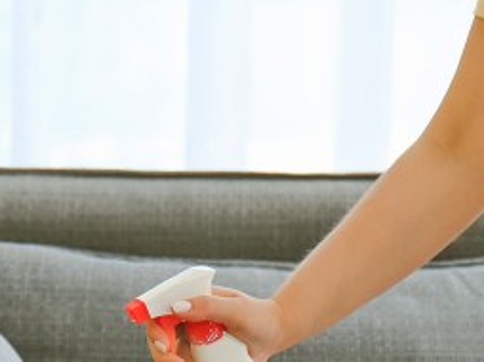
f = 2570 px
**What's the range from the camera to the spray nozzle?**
6.6 ft

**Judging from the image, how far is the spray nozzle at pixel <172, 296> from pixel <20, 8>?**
3.9 ft

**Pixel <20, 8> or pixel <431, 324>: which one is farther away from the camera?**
pixel <20, 8>

